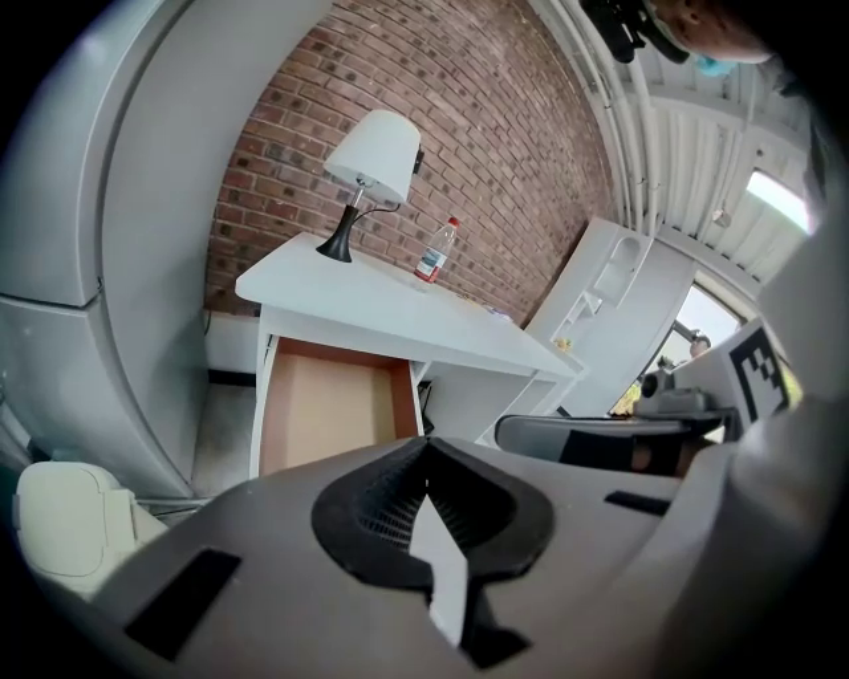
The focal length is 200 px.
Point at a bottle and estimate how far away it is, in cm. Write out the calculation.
Position in the image: (441, 246)
Opposite edges: (422, 281), (454, 219)
Size in pixels = sqrt((454 - 422)^2 + (281 - 219)^2) = 70 px
Real size: about 19.5 cm
Distance = focal length * real size / size in pixels = 200 * 19.5 / 70 = 55.7 cm
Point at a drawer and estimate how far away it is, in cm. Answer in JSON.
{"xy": [325, 402], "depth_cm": 39.5}
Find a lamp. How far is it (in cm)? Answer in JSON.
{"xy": [376, 159], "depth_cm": 31.6}
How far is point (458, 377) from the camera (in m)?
1.038
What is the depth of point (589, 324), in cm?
207.7
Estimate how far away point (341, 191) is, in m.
0.599
